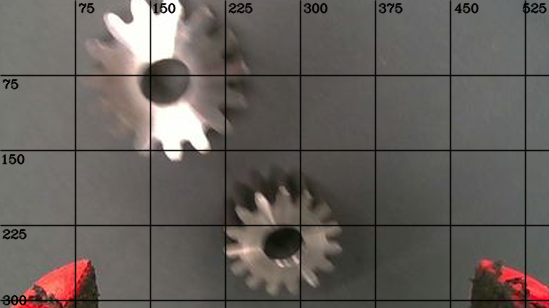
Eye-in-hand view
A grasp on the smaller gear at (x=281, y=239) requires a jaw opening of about 38 mm.
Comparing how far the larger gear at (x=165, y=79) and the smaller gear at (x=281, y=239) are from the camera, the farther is the smaller gear.
